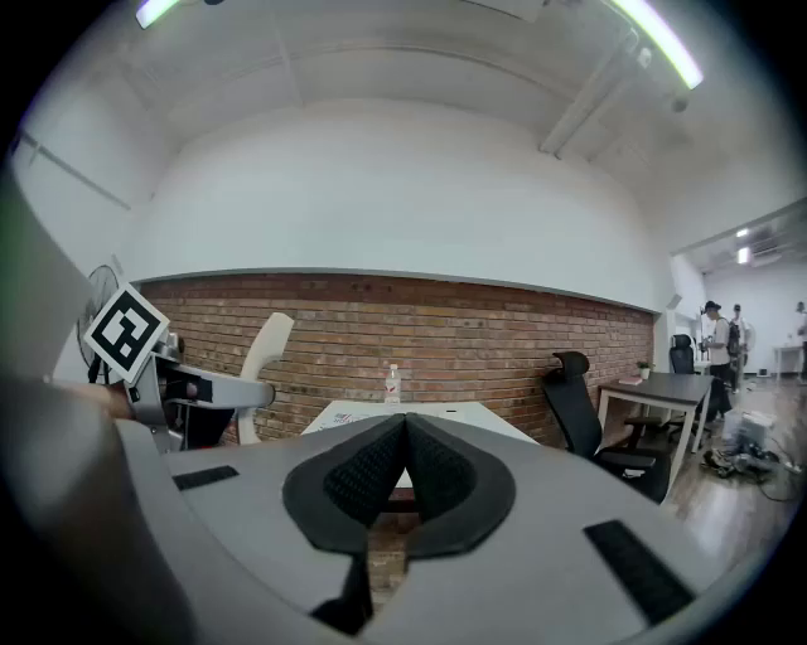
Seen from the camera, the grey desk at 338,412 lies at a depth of 0.722 m.
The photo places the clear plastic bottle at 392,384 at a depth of 0.834 m.
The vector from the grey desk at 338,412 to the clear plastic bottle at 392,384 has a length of 0.263 m.
